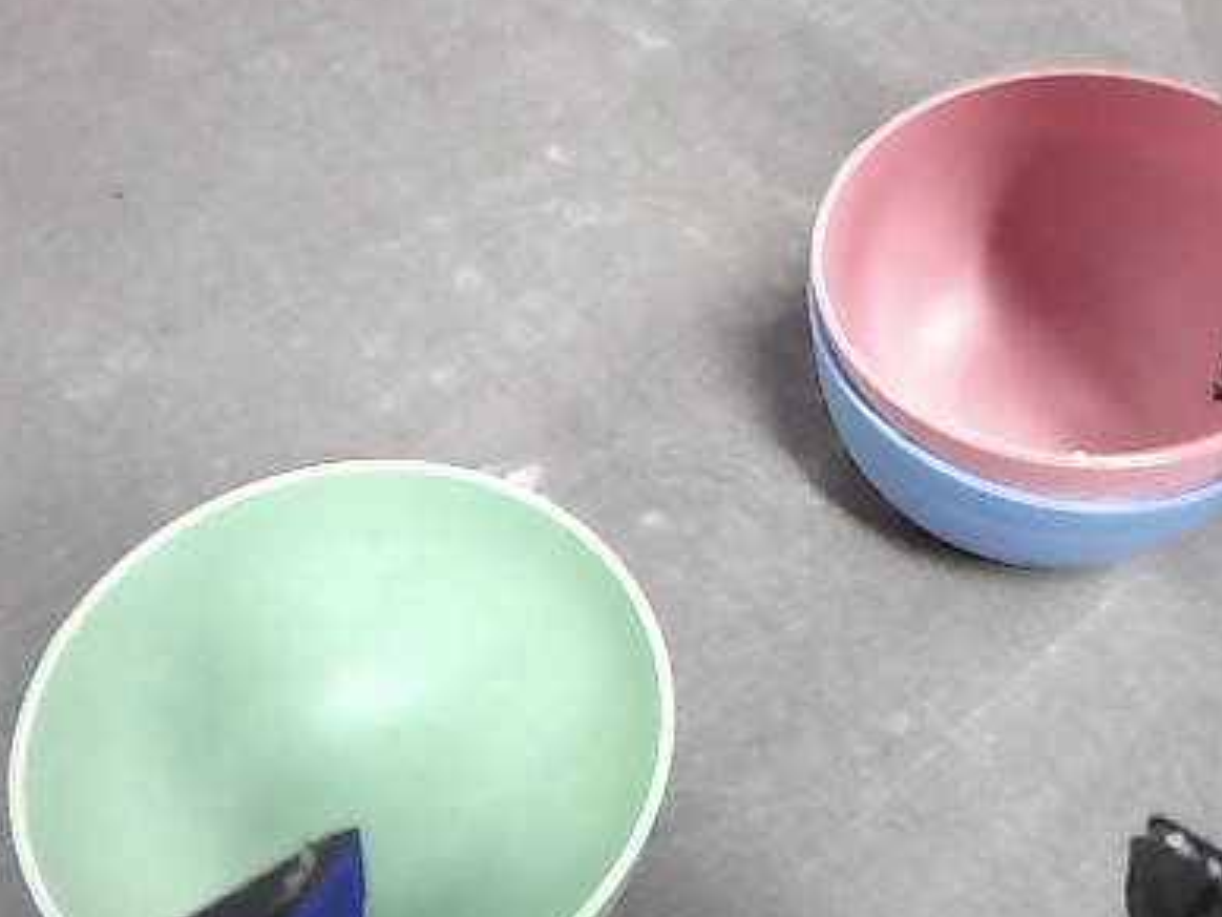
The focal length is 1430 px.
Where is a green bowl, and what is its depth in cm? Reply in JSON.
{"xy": [395, 650], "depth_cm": 40.1}
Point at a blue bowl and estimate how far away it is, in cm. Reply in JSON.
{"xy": [990, 518], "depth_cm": 39.4}
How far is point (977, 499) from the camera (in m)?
0.386
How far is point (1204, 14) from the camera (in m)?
0.280
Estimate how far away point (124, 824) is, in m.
0.349
